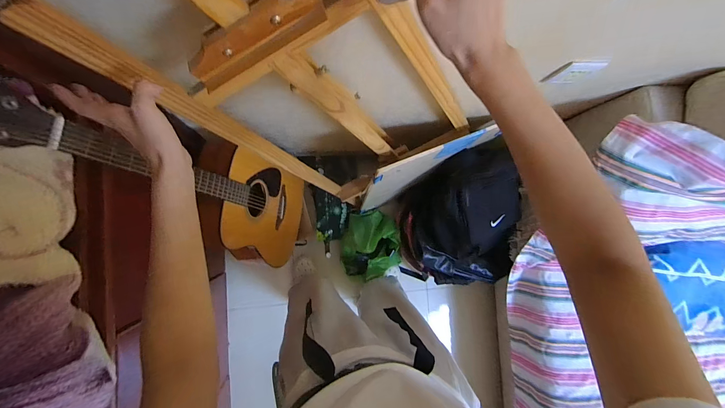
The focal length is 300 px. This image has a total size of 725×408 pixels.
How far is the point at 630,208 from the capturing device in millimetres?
823

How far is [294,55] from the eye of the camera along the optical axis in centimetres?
42.1

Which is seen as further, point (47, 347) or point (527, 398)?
point (527, 398)

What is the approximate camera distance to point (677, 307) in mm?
1087

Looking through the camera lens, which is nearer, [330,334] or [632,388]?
[632,388]

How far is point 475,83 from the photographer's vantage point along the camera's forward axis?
26.8 centimetres

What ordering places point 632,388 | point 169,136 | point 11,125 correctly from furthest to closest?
point 11,125 → point 169,136 → point 632,388

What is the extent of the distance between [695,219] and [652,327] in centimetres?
95.0

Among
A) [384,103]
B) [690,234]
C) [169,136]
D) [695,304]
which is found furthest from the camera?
[695,304]

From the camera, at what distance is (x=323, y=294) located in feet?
2.630

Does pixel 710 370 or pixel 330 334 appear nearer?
pixel 330 334

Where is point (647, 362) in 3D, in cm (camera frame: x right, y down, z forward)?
(21.8, 12.1, 23.4)

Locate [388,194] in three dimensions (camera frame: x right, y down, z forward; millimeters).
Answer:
(107, -40, 1247)

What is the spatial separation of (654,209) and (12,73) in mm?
1306

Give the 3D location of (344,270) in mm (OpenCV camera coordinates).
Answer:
(-75, 282, 1293)

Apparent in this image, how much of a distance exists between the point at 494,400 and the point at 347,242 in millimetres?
1082

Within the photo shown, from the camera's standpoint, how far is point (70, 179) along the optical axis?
1.444ft

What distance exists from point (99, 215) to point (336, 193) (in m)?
0.654

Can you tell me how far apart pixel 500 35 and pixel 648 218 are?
0.897 metres

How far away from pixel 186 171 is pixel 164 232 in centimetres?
7.2

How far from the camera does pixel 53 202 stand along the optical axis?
405 millimetres

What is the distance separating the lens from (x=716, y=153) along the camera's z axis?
0.685 metres

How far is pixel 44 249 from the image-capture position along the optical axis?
0.405m
